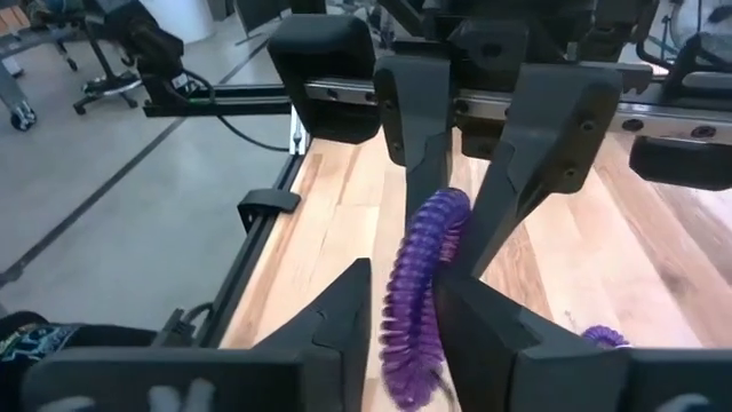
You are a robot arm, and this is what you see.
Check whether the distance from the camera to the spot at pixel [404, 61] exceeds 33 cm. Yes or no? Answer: no
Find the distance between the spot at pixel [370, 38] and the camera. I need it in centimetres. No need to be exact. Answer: 16 cm
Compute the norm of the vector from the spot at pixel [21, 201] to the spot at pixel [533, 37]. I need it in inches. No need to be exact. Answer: 99 in
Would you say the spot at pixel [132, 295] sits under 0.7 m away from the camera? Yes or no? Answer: no
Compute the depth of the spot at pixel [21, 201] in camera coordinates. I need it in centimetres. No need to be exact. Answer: 187 cm
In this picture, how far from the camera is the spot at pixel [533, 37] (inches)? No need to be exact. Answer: 5 in
